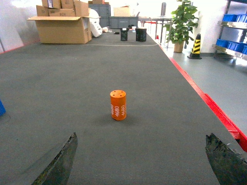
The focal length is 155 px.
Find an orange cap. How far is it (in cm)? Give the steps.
Location: (118, 105)
Endpoints: (117, 90), (118, 120)
Apparent size = √((118 - 117)² + (120 - 90)²) = 30 px
Physical size ≈ 8.9 cm
Distance = focal length × physical size / apparent size = 155 × 8.9 / 30 = 46.0 cm
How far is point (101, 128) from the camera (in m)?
0.418
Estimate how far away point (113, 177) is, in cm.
30.3
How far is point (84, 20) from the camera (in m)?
1.486
